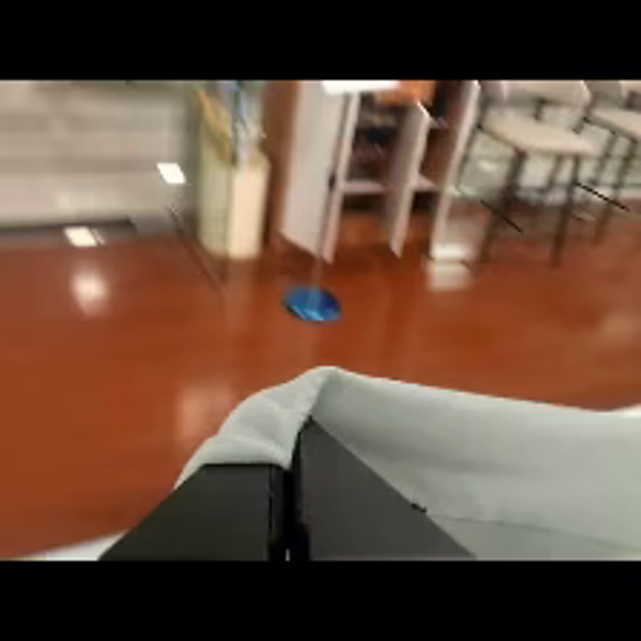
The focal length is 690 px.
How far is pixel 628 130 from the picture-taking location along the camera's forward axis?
2.973 m
